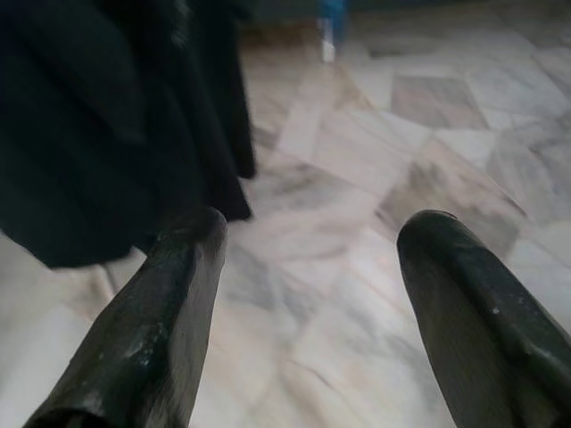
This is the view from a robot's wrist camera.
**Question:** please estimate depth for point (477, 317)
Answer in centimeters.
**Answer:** 6.3 centimeters

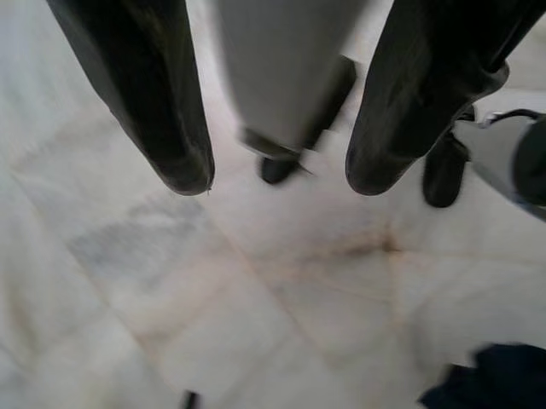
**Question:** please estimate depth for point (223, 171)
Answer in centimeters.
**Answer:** 62.2 centimeters

